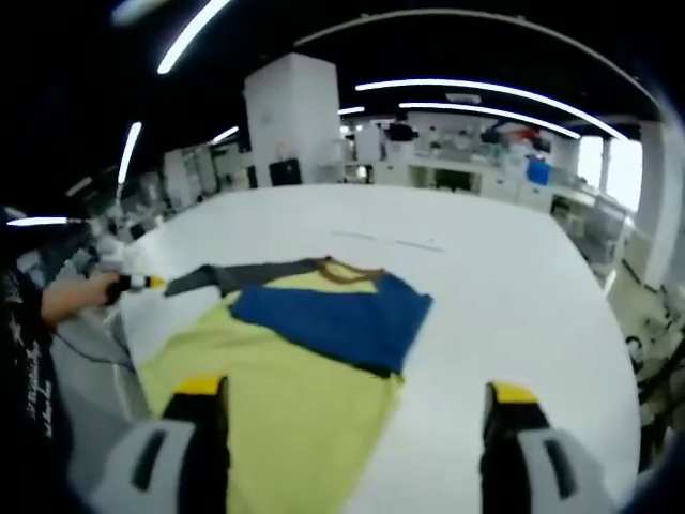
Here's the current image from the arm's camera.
Between the point at (352, 160) and the point at (483, 316), which is nearer the lens? The point at (483, 316).
Can you tell me whether the point at (313, 101) or the point at (206, 277) is closer to the camera? The point at (206, 277).
What's the distance to the point at (471, 198) from the camera position? 87.0 cm.
What's the depth to the point at (344, 374)? 24.6 cm.
